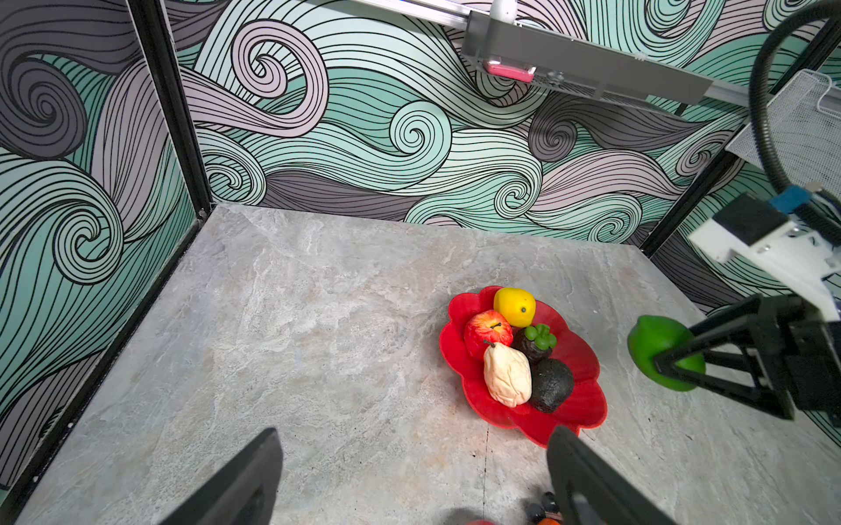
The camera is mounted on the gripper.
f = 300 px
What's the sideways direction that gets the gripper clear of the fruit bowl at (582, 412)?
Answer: left
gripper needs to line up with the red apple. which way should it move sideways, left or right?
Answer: right
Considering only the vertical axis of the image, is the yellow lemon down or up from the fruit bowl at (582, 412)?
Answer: up
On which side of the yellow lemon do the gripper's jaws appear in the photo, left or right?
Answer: left
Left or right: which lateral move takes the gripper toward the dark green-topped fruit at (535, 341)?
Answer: right
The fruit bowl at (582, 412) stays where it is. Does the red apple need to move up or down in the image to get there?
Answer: down
